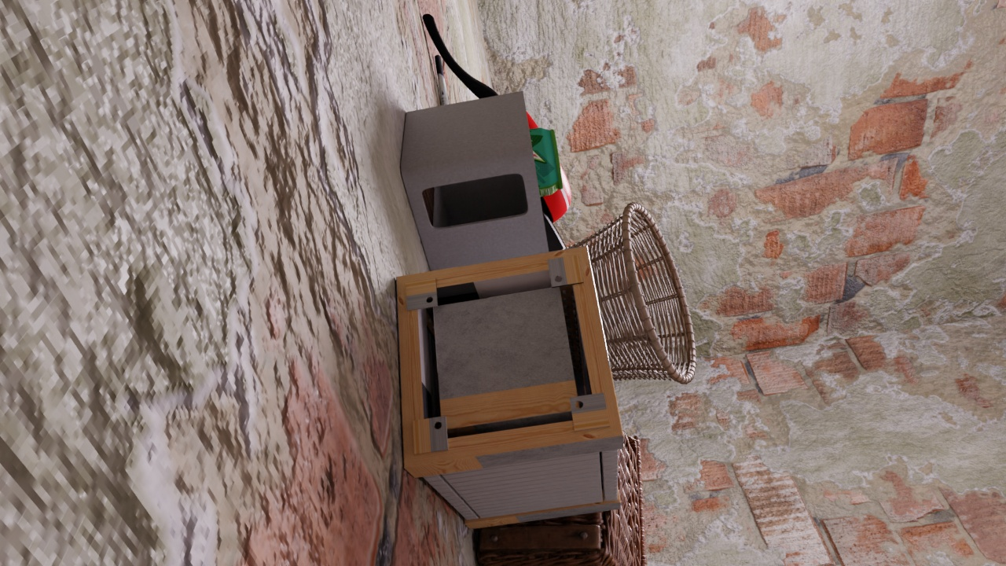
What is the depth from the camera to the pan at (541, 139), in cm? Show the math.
Edges: (429, 14), (563, 215)
Actual size parallel to the image plane ≈ 34.8 cm
Size in pixels = √((563 - 429)² + (215 - 14)²) = 242 px
Focal length ≈ 720 px
Depth = focal length × actual size / size in pixels = 720 × 34.8 / 242 = 103.5 cm
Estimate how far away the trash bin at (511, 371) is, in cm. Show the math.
Edges: (511, 259), (511, 523)
Actual size parallel to the image plane ≈ 22.0 cm
Size in pixels = 523 - 259 = 264 px
Depth = focal length × actual size / size in pixels = 720 × 22.0 / 264 = 60.0 cm
